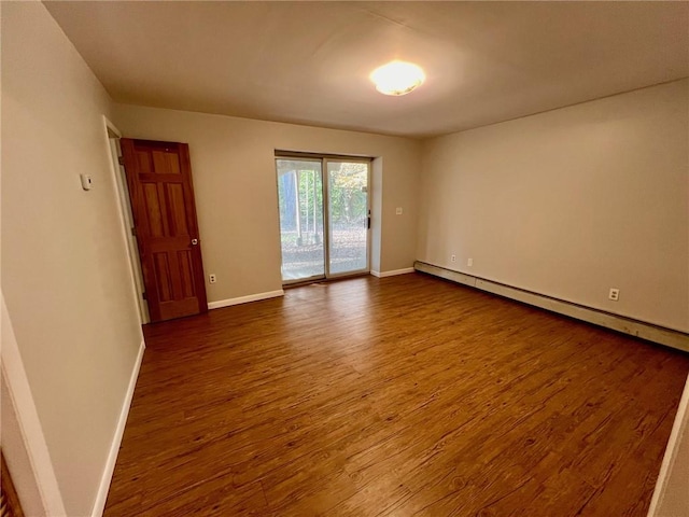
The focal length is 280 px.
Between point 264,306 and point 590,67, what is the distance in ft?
12.8

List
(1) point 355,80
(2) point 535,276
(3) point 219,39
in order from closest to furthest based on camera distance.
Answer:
1. (3) point 219,39
2. (1) point 355,80
3. (2) point 535,276

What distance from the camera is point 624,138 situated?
2.62 meters

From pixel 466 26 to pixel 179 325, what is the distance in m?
3.63

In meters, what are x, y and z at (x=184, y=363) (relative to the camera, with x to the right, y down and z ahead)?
(-1.40, 0.92, 2.41)

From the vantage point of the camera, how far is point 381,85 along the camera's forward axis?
220 centimetres

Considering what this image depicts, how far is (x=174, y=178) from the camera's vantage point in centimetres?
303

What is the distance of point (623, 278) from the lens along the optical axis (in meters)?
2.76

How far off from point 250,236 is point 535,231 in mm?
3646

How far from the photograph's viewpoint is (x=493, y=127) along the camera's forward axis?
3.71 metres

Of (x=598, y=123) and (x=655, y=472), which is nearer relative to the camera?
(x=655, y=472)

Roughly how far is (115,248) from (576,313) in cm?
455

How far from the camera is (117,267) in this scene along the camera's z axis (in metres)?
2.17

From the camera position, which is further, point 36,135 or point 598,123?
point 598,123

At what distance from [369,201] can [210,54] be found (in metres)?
3.36

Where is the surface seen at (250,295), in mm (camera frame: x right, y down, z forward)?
(-1306, 515, 3814)

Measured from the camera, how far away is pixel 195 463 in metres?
1.51

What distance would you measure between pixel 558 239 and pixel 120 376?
4.34m

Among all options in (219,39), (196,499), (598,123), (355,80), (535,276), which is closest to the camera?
(196,499)

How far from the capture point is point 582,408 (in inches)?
73.5

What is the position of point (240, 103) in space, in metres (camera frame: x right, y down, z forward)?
(-1.07, -1.59, 2.82)

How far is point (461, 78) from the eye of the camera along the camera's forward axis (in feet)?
7.29

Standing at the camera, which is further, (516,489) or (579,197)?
(579,197)
